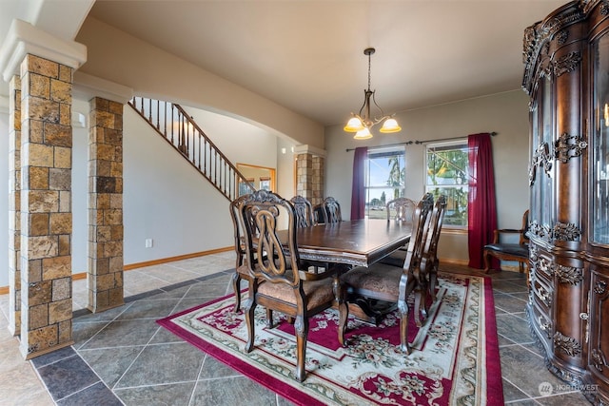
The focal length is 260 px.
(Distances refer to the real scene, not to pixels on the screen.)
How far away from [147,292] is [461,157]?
16.5ft

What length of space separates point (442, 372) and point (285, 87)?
12.2 feet

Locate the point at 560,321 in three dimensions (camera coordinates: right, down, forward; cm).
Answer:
(157, 73, 159)

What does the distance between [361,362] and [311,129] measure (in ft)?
14.8

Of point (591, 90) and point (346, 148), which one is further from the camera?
point (346, 148)

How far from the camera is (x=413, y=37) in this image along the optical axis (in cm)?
260

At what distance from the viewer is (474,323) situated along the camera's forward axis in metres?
2.21

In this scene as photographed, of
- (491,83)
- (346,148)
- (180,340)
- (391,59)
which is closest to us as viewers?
(180,340)

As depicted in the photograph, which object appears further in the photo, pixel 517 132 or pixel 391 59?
pixel 517 132

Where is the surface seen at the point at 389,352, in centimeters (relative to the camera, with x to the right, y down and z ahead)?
(58, 103, 178)

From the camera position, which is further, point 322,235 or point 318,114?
point 318,114

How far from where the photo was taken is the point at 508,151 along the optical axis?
3.96 meters

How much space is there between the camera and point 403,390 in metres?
1.42

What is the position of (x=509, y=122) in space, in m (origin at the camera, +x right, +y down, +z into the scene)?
(3.11, -1.23, 3.94)

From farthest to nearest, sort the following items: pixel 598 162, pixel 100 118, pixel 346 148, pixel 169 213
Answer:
pixel 346 148 > pixel 169 213 > pixel 100 118 > pixel 598 162

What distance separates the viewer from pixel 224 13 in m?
2.31

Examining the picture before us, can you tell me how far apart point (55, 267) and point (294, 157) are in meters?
5.75

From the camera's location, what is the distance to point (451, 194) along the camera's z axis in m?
4.51

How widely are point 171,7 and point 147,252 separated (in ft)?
11.3

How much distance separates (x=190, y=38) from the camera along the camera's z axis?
266 centimetres

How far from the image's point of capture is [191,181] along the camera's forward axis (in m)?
4.85

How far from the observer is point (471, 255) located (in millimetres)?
4137

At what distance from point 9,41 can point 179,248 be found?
136 inches
